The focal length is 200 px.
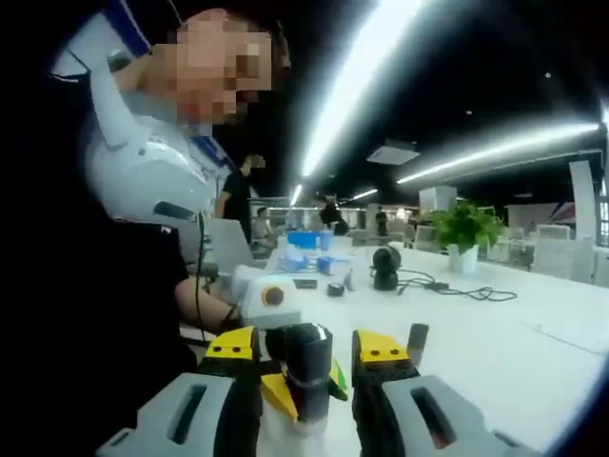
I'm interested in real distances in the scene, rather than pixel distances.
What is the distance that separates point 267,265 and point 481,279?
3.187 feet

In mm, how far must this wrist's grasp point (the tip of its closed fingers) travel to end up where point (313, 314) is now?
328

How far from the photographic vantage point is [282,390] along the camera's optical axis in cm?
11.1

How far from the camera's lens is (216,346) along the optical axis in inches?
2.84

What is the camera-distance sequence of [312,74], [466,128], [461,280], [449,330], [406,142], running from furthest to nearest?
1. [406,142]
2. [466,128]
3. [312,74]
4. [461,280]
5. [449,330]

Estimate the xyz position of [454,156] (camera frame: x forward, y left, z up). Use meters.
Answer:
(3.141, -2.873, 1.597)

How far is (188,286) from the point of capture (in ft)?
1.072

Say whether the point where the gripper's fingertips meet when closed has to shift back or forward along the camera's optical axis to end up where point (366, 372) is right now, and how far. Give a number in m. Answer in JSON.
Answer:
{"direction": "back", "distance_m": 0.064}

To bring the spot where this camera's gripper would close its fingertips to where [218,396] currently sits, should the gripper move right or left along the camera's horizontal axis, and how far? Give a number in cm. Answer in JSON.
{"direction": "left", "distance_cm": 4.0}

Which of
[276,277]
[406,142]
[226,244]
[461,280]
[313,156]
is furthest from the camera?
[313,156]

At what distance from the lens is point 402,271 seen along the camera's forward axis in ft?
2.668

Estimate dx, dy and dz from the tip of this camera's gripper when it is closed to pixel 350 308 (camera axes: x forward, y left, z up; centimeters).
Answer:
(33.5, -7.9, -12.5)

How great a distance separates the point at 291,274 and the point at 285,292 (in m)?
0.565

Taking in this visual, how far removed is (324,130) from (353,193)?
257.5 centimetres

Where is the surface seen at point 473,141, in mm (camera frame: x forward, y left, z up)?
(2421, -2823, 1652)

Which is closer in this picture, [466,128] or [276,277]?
[276,277]

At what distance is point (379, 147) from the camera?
3.346 m

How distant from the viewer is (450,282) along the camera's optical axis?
0.599 m

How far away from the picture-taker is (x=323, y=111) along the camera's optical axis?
256.2 centimetres

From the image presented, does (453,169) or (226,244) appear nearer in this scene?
(226,244)

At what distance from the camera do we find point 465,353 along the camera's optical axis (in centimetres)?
21.2

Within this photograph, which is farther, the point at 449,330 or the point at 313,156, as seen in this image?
the point at 313,156

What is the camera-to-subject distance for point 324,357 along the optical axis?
111 millimetres

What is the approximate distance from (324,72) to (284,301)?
2.465m

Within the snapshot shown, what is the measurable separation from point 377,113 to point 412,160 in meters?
1.798

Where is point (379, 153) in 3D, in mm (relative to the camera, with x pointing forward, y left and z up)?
(3565, -1285, 1585)

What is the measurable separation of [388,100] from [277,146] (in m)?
2.377
